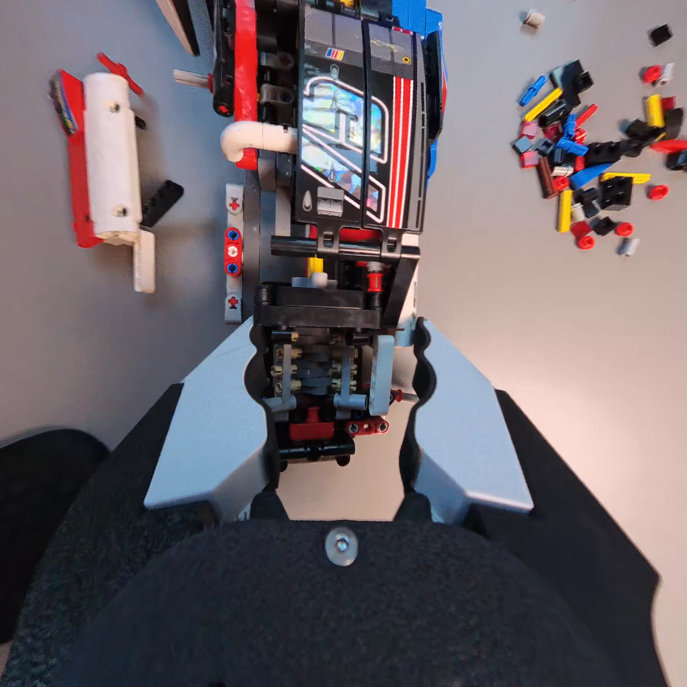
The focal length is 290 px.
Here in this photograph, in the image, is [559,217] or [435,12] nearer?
[435,12]

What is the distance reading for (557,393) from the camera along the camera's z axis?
175 millimetres

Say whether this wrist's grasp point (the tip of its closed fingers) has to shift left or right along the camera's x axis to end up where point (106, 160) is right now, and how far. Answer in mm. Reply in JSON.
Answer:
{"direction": "left", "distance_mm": 142}

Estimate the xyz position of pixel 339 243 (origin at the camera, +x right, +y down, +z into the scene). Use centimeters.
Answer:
(-0.1, -3.9, 11.4)

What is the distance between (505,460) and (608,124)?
0.217m

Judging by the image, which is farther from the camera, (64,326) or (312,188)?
(64,326)

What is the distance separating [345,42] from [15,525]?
1.086ft

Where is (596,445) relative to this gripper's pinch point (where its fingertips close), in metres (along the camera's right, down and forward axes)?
(0.152, 0.076, 0.021)

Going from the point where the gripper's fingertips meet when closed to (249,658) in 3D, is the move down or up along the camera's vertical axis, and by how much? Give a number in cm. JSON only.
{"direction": "down", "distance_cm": 5.6}

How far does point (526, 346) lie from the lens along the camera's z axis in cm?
17.6

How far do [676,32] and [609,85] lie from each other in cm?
4.3

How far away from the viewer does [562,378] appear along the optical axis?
0.174 metres

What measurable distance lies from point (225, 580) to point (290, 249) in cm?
10.0

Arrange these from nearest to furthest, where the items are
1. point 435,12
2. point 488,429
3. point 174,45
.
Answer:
point 488,429 → point 435,12 → point 174,45

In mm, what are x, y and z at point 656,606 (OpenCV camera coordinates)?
(187, 157, 172)

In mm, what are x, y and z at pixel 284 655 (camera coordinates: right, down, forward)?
(-8, 42, 39)

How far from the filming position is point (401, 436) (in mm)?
185

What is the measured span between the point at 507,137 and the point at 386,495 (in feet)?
0.764

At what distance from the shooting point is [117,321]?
20.0 centimetres

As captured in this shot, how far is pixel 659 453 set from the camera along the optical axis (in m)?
0.170

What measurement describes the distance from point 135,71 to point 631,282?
1.113ft

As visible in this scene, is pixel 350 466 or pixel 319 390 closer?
pixel 319 390

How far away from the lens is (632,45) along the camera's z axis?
0.165 metres

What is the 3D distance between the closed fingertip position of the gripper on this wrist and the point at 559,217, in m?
0.142

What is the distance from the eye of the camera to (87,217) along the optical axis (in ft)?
0.585

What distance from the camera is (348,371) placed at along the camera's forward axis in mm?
139

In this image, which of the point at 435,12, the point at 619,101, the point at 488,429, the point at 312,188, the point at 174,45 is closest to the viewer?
the point at 488,429
